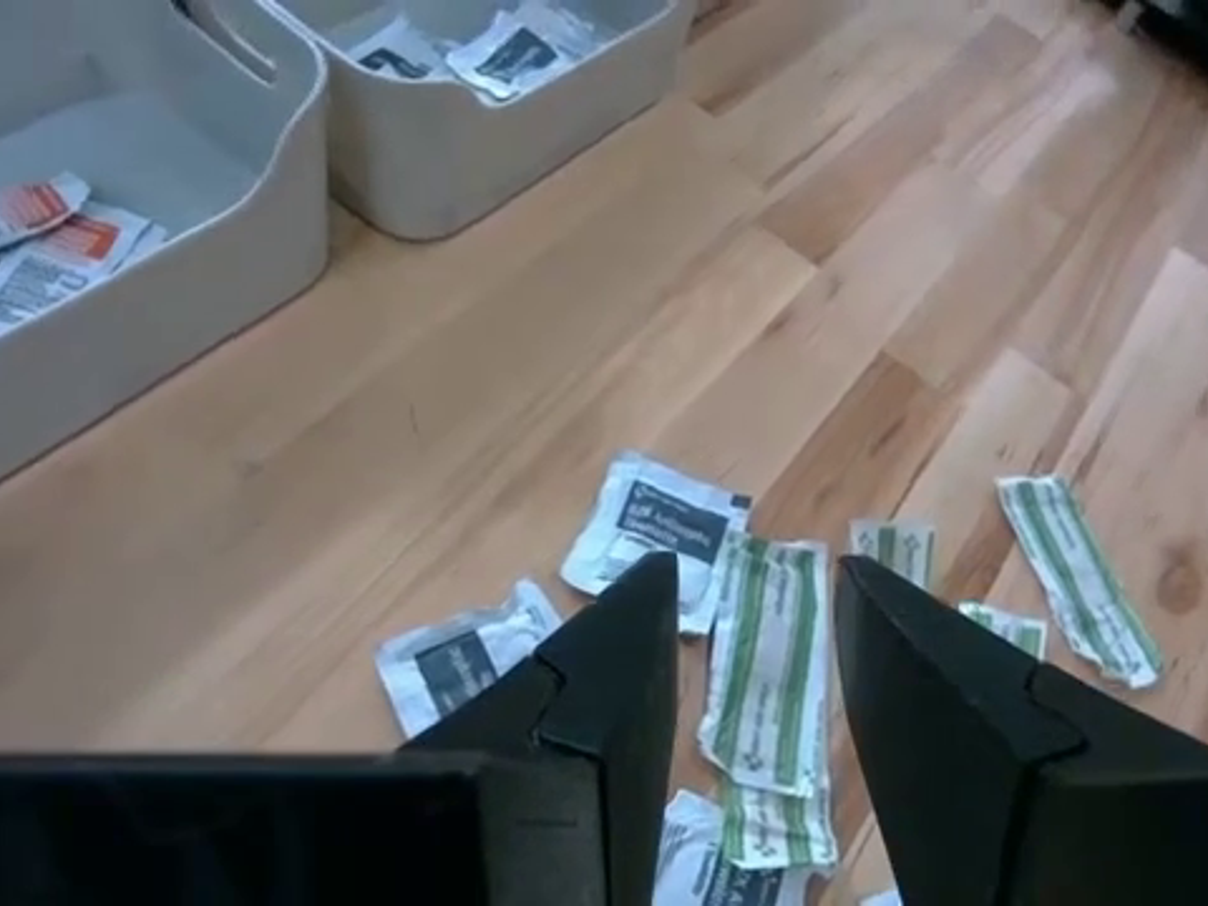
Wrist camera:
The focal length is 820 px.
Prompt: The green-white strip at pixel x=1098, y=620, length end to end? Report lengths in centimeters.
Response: 8.8 centimetres

